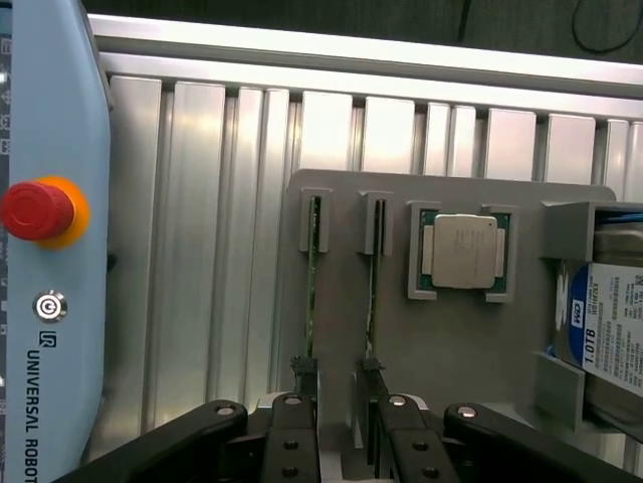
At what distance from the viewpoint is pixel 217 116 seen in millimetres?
247

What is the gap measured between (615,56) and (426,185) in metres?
1.30

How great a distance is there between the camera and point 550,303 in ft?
0.82

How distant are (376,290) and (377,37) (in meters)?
1.07

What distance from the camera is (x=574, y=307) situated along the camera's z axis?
0.738 ft

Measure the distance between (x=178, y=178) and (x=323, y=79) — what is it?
0.361ft

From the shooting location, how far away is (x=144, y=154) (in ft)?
0.80

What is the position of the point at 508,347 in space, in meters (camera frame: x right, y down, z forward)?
(0.119, 0.064, 0.248)

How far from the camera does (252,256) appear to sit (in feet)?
0.82

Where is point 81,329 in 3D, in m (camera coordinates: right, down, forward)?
(-0.128, 0.045, 0.210)

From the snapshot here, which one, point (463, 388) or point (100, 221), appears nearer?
point (100, 221)

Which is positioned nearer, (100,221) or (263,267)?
(100,221)

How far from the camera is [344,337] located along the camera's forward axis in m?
0.24

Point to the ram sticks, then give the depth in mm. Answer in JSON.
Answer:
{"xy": [312, 277], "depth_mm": 227}

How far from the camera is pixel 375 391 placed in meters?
0.12

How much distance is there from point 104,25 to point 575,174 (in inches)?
12.27

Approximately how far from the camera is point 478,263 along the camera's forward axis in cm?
23.2

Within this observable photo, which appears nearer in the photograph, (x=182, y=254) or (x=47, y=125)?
(x=47, y=125)
